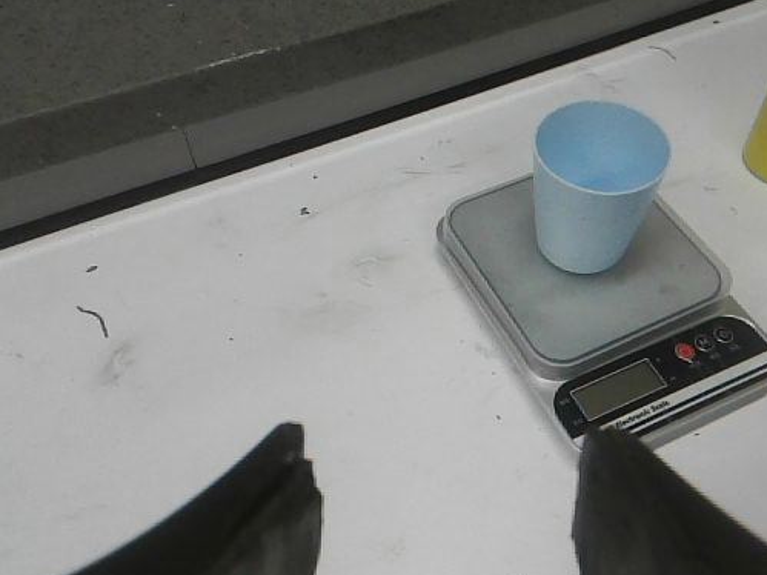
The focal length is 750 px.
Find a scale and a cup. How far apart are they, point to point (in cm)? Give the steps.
Scale: at (641, 346), depth ~ 45.2 cm
Cup: at (600, 151), depth ~ 44.3 cm
Difference in the image plane ~ 11.8 cm
Depth difference = 45.2 - 44.3 = 0.9 cm
Straight-line distance = sqrt(difference in the image plane**2 + depth difference**2) = sqrt(11.8**2 + 0.9**2) = 11.8 cm
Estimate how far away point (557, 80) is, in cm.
64.0
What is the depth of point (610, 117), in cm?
43.4
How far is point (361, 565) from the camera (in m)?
0.394
